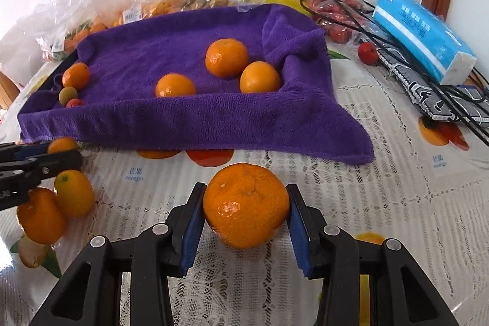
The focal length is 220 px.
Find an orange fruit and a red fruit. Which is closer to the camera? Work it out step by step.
Orange fruit: pixel (246, 203), depth ≈ 8.6 cm
Red fruit: pixel (368, 55), depth ≈ 21.3 cm
Comparison: 8.6 < 21.3
Closer: orange fruit
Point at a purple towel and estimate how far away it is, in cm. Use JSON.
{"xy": [300, 118], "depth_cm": 13.2}
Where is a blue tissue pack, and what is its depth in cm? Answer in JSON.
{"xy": [417, 33], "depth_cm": 18.2}
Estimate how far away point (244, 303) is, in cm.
8.7
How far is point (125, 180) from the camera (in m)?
0.140
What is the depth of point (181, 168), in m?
0.145
